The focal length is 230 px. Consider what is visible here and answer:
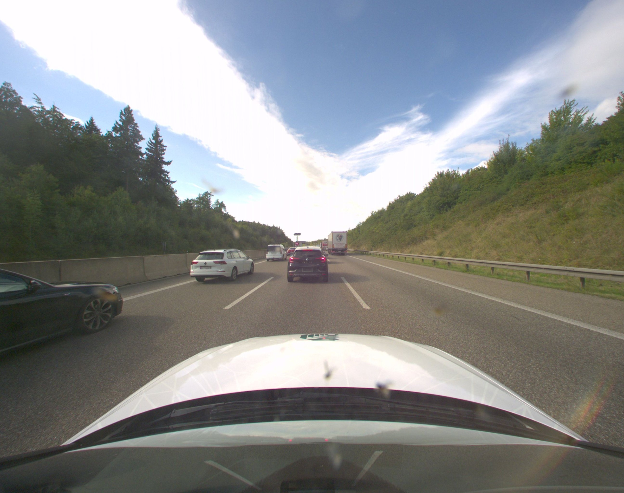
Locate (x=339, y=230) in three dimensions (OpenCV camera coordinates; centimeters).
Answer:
(374, -245, 3855)

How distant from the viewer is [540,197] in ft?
65.2

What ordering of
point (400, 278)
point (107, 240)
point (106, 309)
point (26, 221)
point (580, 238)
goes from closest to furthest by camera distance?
point (106, 309), point (400, 278), point (580, 238), point (26, 221), point (107, 240)

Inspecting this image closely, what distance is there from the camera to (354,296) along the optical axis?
280 inches

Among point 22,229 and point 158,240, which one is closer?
point 22,229

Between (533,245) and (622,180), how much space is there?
6278 mm

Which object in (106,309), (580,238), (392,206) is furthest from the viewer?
(392,206)

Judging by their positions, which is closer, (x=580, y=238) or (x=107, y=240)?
(x=580, y=238)

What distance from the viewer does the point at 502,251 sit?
638 inches

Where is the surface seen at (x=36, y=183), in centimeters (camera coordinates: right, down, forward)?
(-3571, -771, 2976)

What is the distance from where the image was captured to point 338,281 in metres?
10.2

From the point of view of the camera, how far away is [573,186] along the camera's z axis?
18.1 metres

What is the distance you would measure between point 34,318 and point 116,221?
134 feet

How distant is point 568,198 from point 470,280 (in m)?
14.9

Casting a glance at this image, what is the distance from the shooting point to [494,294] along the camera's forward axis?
7127 millimetres

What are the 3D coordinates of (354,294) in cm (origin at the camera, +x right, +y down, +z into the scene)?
(122, 154, 745)

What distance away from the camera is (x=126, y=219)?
37.2m

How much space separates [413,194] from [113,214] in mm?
64365

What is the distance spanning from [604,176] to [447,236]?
37.9 ft

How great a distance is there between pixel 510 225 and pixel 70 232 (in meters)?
47.6

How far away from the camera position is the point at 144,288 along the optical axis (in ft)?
30.0

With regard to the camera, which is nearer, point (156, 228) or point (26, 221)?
point (26, 221)

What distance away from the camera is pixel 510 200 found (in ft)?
73.4
